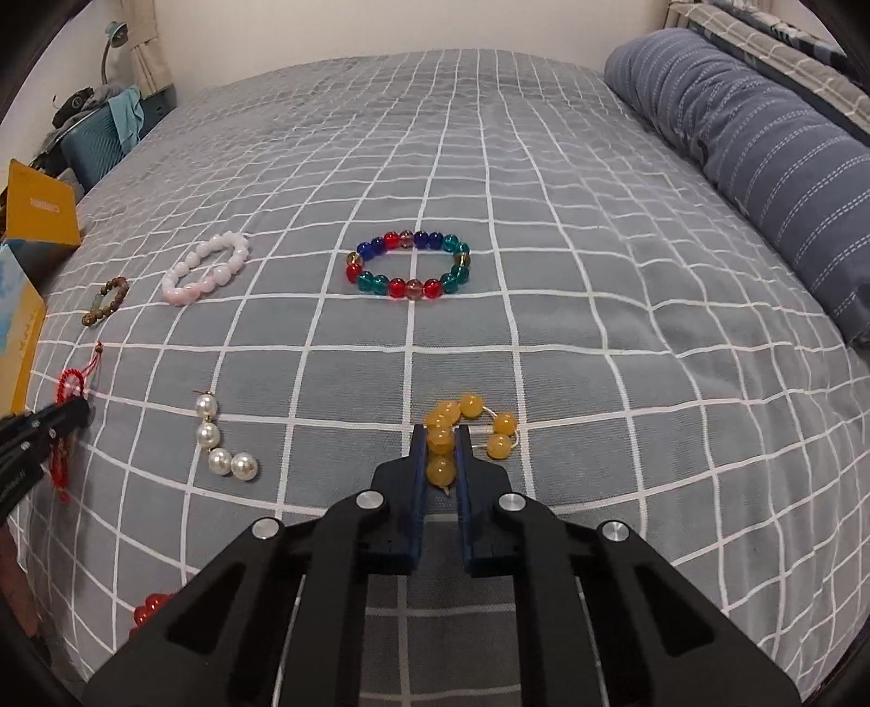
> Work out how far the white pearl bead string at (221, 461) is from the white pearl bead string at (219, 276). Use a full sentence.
Measured point to point, the white pearl bead string at (221, 461) and the white pearl bead string at (219, 276) are 12.1 centimeters apart.
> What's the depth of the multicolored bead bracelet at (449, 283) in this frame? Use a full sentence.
The camera depth at the multicolored bead bracelet at (449, 283) is 17.4 centimeters.
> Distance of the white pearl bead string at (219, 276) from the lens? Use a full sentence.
The image puts the white pearl bead string at (219, 276) at a depth of 17.2 centimeters.
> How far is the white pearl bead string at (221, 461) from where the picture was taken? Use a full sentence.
The estimated depth of the white pearl bead string at (221, 461) from the camera is 11.2 centimeters.
